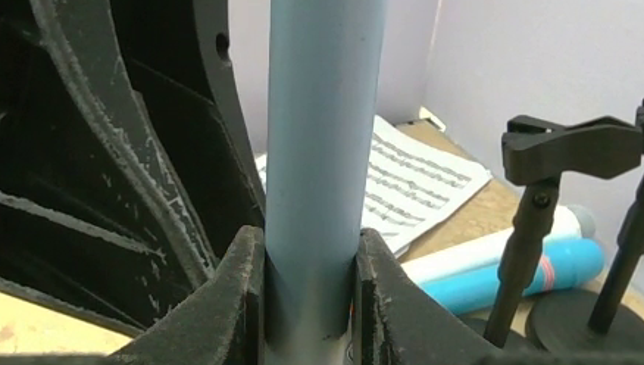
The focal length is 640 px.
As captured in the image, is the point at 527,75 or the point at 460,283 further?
the point at 527,75

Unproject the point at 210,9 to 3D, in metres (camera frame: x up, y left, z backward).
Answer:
(0.047, 0.031, -0.175)

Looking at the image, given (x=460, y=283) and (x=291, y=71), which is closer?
(x=291, y=71)

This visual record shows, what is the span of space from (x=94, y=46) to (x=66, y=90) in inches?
0.57

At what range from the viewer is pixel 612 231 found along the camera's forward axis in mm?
641

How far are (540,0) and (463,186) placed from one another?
8.56 inches

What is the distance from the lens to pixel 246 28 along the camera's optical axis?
718 millimetres

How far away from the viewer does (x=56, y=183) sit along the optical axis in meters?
0.152

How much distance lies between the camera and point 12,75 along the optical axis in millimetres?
144

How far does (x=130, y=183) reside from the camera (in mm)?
143

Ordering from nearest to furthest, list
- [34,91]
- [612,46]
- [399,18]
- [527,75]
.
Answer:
[34,91], [612,46], [527,75], [399,18]

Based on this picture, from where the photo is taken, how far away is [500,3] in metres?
0.735

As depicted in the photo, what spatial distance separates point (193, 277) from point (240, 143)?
0.148ft

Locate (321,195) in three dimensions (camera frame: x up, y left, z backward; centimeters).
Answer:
(-0.2, 0.0, -11.3)

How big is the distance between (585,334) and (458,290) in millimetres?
110

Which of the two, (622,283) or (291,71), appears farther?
(622,283)

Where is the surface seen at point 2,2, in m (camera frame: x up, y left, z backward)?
(0.038, 0.067, -0.133)

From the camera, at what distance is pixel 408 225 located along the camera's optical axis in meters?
0.661

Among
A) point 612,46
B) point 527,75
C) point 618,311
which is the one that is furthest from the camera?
point 527,75

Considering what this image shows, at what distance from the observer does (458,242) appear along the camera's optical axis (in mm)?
651

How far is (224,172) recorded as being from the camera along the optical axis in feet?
0.562

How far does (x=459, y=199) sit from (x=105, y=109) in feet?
1.984

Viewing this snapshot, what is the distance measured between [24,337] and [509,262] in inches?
14.97
